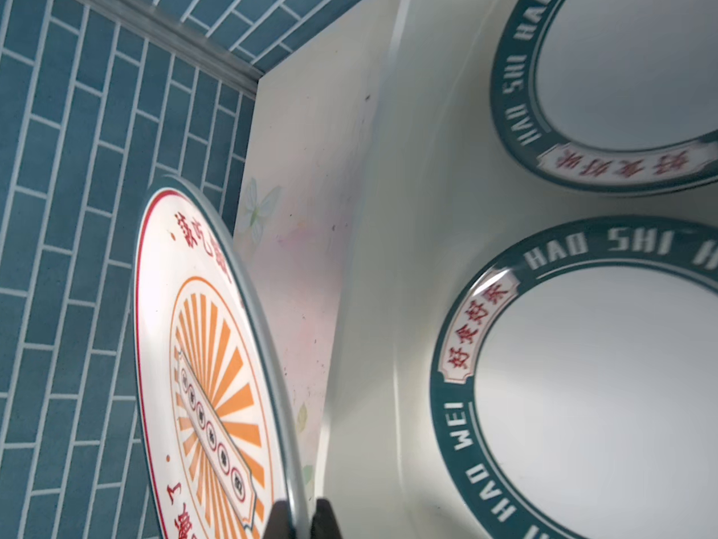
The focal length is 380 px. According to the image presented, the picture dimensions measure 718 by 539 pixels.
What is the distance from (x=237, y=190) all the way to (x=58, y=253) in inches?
11.93

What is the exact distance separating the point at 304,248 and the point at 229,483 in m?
0.34

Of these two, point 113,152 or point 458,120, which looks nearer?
point 458,120

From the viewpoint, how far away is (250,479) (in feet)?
0.39

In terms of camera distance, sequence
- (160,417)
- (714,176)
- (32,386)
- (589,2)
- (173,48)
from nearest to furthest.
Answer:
(160,417)
(714,176)
(589,2)
(32,386)
(173,48)

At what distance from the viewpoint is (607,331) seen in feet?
0.76

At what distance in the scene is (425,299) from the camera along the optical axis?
29.5 cm

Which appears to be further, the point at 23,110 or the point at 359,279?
the point at 23,110

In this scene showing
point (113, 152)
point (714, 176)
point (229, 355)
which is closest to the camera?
point (229, 355)

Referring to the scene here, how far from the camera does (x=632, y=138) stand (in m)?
0.24

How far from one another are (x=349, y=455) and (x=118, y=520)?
1.697ft

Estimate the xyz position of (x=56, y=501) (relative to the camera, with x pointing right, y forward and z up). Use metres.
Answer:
(-0.429, 0.462, -0.307)

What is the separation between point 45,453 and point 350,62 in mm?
626

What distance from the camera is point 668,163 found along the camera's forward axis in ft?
0.73

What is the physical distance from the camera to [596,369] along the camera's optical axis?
23.0 centimetres

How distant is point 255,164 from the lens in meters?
0.60

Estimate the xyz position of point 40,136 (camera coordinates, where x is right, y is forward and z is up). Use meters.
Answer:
(-0.425, 0.463, 0.168)

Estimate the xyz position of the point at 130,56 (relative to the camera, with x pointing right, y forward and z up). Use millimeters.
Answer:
(-343, 549, 298)

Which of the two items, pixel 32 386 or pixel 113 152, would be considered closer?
pixel 32 386

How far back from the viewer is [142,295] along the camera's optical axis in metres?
0.18

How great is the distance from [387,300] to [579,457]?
0.443 feet

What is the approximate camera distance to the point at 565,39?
27.3cm

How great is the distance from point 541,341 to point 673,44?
0.521ft
